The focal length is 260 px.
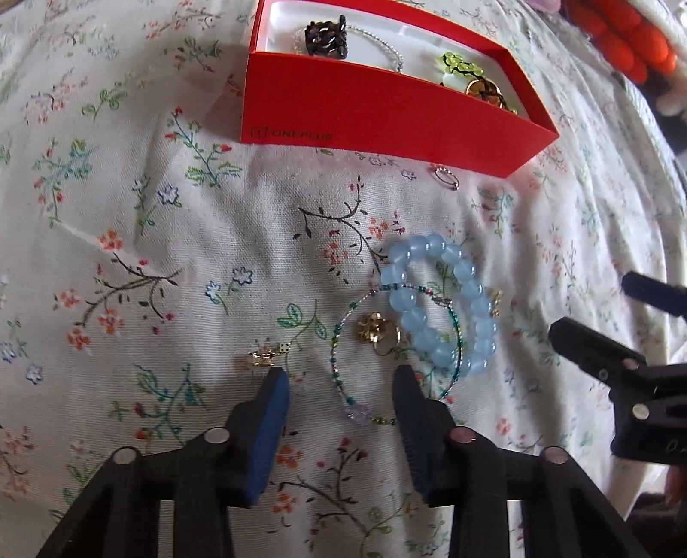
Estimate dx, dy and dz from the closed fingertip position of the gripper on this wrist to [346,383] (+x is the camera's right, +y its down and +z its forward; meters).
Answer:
(0.001, 0.005, -0.002)

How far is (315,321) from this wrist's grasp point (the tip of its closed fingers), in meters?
0.02

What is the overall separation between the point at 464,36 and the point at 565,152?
158 millimetres

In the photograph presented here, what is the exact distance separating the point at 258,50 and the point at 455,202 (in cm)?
13.1

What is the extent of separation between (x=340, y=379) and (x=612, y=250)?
29.1 centimetres

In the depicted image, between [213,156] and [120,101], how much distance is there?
75 millimetres

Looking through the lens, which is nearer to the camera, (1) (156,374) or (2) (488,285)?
(1) (156,374)

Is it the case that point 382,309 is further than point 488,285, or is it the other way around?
point 488,285

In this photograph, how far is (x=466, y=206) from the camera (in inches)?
6.74

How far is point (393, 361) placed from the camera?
136mm

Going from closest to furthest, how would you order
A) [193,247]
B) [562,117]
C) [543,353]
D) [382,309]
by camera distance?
[193,247]
[382,309]
[543,353]
[562,117]

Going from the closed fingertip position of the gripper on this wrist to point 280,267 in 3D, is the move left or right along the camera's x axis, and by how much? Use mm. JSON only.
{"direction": "left", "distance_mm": 27}

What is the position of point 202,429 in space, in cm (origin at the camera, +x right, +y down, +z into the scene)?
(-5.4, 5.4, 10.3)

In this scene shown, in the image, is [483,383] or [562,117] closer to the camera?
[483,383]

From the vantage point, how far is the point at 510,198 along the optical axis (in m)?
0.19

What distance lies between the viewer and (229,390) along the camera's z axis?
11.2cm

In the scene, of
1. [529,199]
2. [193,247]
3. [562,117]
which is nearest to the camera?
[193,247]

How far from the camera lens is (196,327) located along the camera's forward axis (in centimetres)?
11.4

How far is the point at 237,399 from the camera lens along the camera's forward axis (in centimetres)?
11.2

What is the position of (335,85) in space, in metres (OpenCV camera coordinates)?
(-0.003, -0.086, 0.113)

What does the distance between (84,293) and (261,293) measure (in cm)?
8.0

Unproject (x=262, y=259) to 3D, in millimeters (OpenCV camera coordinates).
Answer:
(-35, -13, 130)

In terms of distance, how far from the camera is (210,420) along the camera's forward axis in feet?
0.35

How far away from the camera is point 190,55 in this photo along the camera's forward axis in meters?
0.14

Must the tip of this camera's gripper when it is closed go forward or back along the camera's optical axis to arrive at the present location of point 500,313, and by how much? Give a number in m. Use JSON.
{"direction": "forward", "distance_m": 0.033}

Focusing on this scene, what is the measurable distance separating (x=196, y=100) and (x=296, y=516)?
208 millimetres

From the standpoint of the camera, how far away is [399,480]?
12.0 centimetres
